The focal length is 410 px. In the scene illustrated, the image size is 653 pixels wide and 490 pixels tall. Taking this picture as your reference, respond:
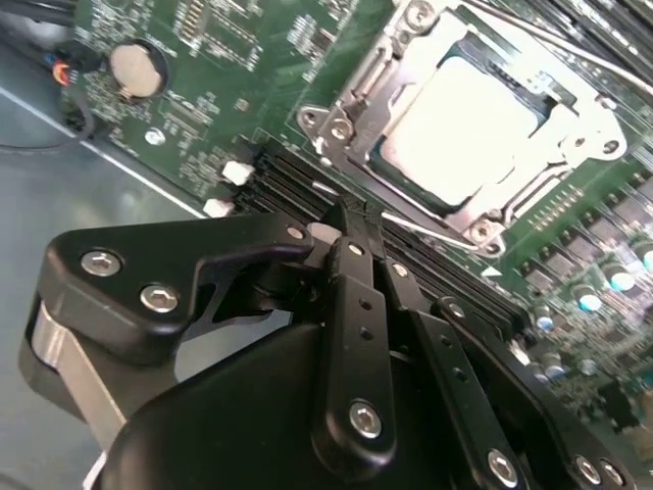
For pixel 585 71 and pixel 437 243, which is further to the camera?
pixel 437 243

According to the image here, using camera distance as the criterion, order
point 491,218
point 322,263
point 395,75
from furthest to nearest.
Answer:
1. point 491,218
2. point 395,75
3. point 322,263

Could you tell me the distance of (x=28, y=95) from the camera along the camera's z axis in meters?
0.174

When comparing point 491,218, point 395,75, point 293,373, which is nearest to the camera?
point 293,373

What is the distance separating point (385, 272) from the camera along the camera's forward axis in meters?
0.122

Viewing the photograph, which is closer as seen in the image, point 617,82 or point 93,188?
point 617,82

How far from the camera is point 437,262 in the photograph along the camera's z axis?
7.03 inches

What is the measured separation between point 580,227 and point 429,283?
0.211 ft

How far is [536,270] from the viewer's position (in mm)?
167

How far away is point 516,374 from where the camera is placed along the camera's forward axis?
0.098 metres

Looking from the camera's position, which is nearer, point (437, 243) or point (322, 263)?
point (322, 263)

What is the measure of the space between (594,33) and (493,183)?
0.055m

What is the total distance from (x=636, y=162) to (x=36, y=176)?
221 millimetres

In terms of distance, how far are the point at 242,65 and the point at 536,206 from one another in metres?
0.126

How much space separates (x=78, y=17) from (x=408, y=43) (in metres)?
0.127

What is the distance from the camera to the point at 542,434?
0.277ft

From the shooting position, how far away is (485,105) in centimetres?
13.5

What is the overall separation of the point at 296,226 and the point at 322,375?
5.3cm

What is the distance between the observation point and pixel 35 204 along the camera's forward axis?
0.144 meters

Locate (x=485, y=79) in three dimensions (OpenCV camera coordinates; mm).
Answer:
(52, -53, 131)

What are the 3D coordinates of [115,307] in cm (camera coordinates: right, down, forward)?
(-3.3, 1.0, 6.4)

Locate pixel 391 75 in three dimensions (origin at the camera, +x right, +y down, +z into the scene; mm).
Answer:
(23, -57, 138)

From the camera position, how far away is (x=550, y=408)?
0.293ft
